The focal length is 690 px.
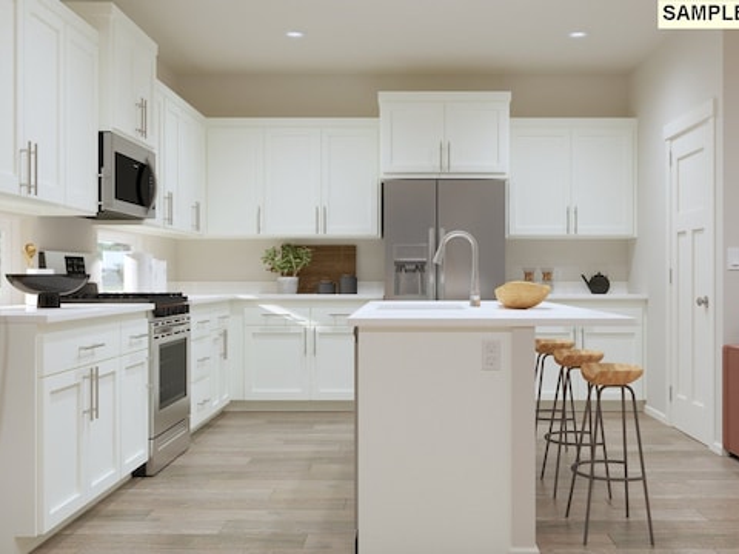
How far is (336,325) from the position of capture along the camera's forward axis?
5.46 metres

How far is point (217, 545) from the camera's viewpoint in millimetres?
2803

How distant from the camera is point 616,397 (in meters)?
5.50

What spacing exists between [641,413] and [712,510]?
7.86 ft

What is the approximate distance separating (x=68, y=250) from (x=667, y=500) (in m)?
3.59

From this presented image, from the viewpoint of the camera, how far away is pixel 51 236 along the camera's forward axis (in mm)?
4046

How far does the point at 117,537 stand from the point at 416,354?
1.50 m

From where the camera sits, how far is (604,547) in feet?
8.79

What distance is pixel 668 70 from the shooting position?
491cm

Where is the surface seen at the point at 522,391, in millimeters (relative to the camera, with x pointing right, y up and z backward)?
(565, -422, -2504)

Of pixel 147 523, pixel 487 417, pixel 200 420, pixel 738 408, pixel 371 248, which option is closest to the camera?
pixel 487 417

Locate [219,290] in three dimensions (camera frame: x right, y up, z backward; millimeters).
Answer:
(-1323, -116, -6167)

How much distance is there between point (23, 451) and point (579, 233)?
4.40 metres

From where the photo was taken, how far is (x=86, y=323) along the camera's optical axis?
9.95 feet

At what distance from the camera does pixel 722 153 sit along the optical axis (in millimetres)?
3936

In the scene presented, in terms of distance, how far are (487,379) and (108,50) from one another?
2803mm

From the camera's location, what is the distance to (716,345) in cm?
402

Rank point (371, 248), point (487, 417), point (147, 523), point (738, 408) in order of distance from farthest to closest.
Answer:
point (371, 248) → point (738, 408) → point (147, 523) → point (487, 417)

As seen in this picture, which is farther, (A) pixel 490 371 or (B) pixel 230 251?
(B) pixel 230 251

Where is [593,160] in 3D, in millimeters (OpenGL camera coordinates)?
(1871, 971, -5649)

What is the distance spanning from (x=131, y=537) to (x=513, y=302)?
1912mm

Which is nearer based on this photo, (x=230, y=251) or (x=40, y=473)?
(x=40, y=473)

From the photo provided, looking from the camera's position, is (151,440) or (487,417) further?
(151,440)
